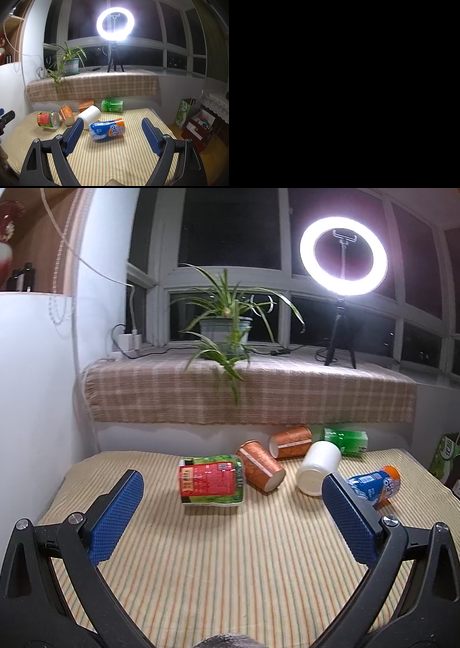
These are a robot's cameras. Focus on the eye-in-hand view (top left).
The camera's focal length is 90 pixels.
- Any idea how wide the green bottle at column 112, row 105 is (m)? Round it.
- 0.06 m.
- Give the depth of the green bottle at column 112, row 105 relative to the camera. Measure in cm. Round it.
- 44 cm.
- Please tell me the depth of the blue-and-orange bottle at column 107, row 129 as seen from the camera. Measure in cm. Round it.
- 27 cm.
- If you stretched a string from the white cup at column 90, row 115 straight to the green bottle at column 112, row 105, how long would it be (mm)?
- 139 mm.
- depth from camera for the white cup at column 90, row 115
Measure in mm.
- 335 mm.
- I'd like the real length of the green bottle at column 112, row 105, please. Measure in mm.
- 111 mm.
